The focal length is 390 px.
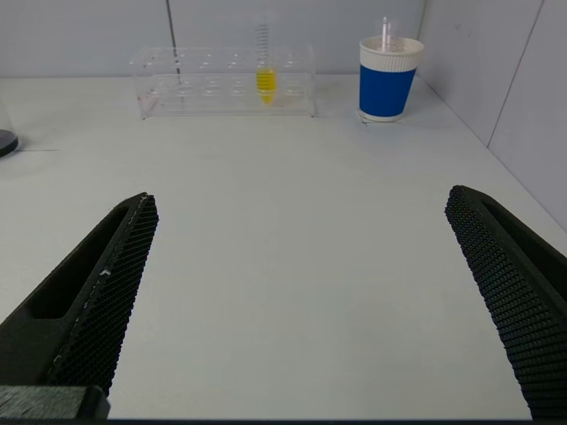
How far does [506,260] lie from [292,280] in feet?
0.67

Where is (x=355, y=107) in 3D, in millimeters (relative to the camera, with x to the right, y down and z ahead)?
(101, -147, 547)

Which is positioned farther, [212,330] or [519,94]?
[519,94]

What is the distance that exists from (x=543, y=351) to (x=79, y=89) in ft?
2.27

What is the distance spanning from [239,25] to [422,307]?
1.752 ft

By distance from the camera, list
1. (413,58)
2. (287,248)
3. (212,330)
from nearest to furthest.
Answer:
(212,330) → (287,248) → (413,58)

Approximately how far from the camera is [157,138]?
468mm

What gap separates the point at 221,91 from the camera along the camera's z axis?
54.1 centimetres

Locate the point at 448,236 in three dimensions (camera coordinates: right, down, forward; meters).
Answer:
(0.138, 0.021, 0.327)

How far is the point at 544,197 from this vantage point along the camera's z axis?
0.36m

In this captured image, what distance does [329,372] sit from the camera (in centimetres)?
22.7

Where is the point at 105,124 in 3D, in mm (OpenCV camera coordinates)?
(-236, -117, 502)

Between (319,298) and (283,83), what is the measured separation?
370 mm

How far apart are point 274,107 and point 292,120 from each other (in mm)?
36

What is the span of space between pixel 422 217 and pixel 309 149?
0.516 feet

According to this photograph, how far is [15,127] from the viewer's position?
0.49 m

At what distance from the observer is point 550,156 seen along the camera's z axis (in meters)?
0.35

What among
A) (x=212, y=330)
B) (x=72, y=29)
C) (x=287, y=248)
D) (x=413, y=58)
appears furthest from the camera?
(x=72, y=29)

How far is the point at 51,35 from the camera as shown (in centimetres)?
61.6

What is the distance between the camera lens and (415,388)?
22.0 centimetres

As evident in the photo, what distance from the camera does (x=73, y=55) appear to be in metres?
0.64

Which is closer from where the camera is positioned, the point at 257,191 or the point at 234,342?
the point at 234,342

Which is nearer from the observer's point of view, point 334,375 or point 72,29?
point 334,375
